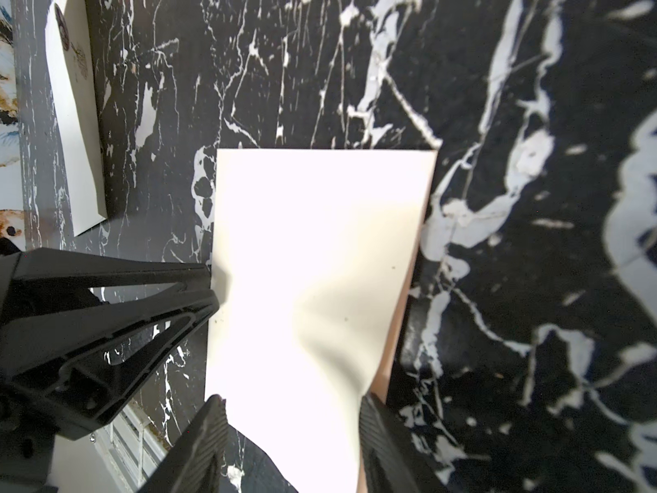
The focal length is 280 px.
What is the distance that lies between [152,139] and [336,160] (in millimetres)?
146

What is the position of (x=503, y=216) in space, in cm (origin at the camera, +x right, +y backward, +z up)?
(4.7, -8.2, 0.8)

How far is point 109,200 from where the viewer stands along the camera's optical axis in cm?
21.9

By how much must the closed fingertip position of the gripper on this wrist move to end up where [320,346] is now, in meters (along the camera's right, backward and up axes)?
(0.008, -0.019, 0.014)

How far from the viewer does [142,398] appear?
21.0 cm

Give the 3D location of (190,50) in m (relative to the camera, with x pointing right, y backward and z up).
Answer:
(-0.078, -0.146, 0.103)

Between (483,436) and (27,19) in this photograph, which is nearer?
(483,436)

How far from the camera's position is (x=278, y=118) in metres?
0.118

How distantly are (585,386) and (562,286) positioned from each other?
0.023 metres

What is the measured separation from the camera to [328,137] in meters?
0.107

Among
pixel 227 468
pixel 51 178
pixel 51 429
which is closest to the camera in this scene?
pixel 51 429

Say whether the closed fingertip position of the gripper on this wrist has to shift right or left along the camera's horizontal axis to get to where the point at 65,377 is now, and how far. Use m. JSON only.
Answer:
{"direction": "left", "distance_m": 0.085}

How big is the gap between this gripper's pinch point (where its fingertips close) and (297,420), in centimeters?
3.6

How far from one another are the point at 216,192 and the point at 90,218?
18.7 centimetres

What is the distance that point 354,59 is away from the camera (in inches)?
3.93

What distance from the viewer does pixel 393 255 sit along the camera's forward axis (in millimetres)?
96

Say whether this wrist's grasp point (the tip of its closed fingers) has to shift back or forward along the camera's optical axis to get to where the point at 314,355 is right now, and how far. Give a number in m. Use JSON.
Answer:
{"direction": "forward", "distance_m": 0.021}

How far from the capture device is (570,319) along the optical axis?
0.077 meters

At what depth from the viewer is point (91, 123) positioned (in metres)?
0.209

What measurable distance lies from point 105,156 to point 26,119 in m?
0.312

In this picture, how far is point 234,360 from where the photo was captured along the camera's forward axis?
0.142 meters

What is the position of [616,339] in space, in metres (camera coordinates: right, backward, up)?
(0.066, -0.073, -0.020)

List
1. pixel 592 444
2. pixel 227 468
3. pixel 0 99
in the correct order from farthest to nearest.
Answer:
pixel 0 99, pixel 227 468, pixel 592 444

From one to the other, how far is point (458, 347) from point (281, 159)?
0.093 meters

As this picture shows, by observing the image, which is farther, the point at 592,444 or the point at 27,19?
the point at 27,19

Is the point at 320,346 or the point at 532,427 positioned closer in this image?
the point at 532,427

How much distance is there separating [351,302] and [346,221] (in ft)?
0.092
